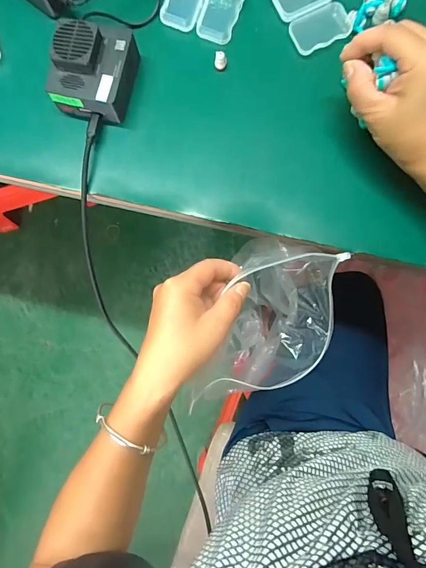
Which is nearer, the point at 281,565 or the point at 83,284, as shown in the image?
the point at 281,565

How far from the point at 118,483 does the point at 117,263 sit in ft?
2.968

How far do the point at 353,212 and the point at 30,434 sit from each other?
3.670 ft

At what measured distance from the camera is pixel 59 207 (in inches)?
43.17

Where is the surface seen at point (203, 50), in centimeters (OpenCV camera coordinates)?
(-1.0, -24.0, 38.1)

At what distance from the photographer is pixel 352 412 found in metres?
0.484

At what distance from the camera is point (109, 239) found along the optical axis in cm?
111.6

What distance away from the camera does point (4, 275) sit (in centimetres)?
111.9

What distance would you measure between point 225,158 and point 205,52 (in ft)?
0.385

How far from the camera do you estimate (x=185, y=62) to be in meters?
0.381

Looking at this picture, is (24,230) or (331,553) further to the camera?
(24,230)

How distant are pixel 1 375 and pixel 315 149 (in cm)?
110.8

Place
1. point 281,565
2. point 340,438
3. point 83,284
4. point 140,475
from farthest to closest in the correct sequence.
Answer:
point 83,284 → point 340,438 → point 140,475 → point 281,565

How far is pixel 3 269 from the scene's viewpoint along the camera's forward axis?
1116mm

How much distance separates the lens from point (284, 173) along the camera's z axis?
13.86 inches

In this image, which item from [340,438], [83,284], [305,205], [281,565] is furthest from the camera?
[83,284]

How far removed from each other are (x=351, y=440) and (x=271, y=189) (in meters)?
0.294

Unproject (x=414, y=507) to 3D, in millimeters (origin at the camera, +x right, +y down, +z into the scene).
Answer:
(146, 163, 263)

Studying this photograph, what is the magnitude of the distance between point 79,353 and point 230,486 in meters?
0.802

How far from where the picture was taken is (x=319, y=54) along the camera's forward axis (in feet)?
1.210

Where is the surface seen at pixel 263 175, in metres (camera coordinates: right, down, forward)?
(0.048, -0.104, 0.354)

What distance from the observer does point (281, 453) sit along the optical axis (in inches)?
16.36

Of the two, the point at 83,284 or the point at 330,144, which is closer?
the point at 330,144
